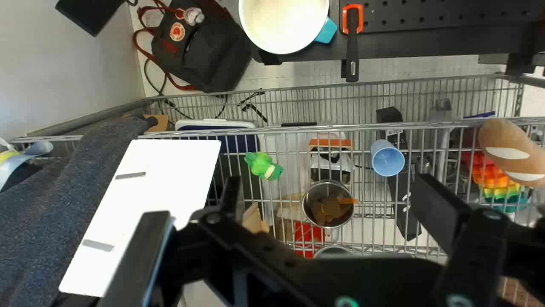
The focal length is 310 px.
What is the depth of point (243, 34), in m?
1.21
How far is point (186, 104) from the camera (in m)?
1.39
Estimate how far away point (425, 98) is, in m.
1.15
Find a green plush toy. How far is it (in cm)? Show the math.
Location: (264, 169)
Edges: (247, 152), (277, 179)
Size in pixels = sqrt((277 - 247)^2 + (179 - 152)^2) = 40 px
Physical size: about 7.9 cm
Depth = focal length * physical size / size in pixels = 310 * 7.9 / 40 = 61.2 cm
